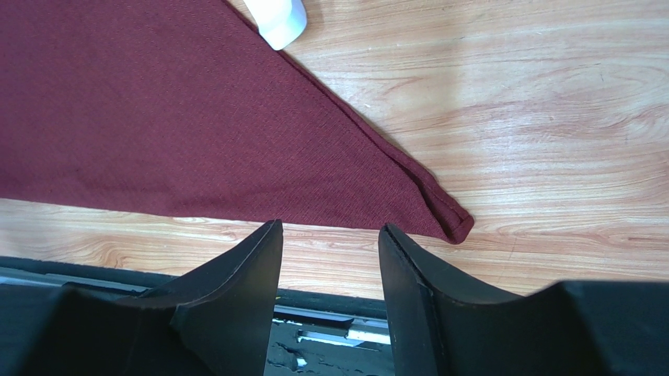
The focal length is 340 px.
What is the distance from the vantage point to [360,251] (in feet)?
0.95

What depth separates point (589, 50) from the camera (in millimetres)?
191

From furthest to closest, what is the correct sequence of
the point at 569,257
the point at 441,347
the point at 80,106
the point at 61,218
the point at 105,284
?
1. the point at 105,284
2. the point at 61,218
3. the point at 80,106
4. the point at 569,257
5. the point at 441,347

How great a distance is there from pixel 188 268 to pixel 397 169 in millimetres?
261

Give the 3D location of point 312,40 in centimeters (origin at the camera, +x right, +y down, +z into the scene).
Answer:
(-1.2, -10.4, 23.9)

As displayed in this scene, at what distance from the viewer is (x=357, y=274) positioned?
301mm

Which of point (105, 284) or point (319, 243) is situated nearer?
point (319, 243)

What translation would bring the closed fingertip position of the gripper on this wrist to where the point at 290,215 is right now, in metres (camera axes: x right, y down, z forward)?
(-0.034, 0.008, 0.146)

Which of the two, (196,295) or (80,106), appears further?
(80,106)

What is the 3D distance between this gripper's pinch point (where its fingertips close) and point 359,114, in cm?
12.3

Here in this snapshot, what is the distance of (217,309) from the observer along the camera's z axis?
0.218 feet

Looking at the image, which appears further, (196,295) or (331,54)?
(331,54)

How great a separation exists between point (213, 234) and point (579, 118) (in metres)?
0.32

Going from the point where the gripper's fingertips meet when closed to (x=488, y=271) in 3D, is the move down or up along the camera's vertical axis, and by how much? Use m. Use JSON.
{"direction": "down", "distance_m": 0.049}

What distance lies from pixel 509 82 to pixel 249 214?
231 millimetres

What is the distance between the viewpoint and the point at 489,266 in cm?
25.8

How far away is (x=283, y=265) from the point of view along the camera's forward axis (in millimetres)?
324

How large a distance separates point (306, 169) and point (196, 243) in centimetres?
15.9

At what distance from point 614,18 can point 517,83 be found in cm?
5.4

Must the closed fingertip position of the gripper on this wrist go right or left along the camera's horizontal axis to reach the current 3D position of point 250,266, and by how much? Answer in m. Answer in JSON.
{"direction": "left", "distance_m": 0.021}

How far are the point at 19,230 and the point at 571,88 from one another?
24.82 inches

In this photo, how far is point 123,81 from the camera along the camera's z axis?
11.91 inches

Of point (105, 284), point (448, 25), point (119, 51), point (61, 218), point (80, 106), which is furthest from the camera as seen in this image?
point (105, 284)

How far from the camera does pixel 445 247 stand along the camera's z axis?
26.4cm

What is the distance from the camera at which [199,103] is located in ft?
0.94

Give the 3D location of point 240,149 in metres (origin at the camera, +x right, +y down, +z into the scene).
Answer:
(-0.078, -0.033, 0.291)

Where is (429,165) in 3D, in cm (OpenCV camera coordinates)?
(7.2, -1.6, 24.5)
